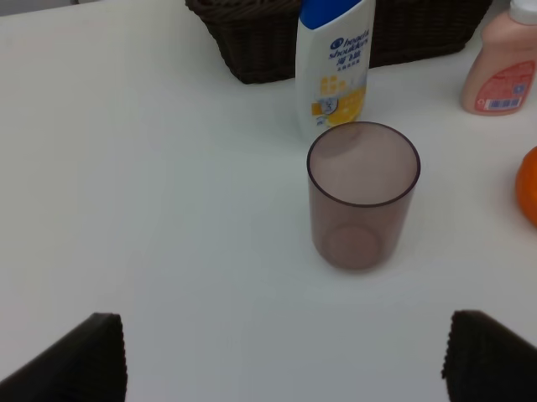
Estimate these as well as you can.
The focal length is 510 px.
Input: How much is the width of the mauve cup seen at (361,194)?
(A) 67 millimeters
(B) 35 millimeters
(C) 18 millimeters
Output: (A)
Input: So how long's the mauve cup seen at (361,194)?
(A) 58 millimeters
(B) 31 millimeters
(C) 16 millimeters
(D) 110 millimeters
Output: (D)
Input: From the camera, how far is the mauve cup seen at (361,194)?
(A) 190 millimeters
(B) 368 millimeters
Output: (B)
